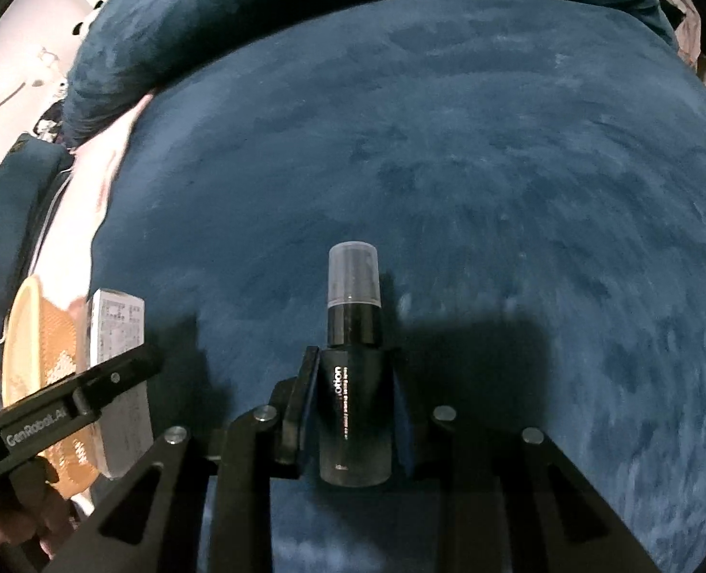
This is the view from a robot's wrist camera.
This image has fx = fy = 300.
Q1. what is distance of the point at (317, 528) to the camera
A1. 0.126 m

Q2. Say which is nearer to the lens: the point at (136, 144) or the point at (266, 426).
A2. the point at (266, 426)

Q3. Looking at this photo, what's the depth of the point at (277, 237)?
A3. 0.198 m

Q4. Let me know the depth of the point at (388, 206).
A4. 0.179 m

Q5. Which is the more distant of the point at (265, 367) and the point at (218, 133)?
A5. the point at (218, 133)

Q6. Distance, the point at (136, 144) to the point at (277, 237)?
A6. 0.453 m

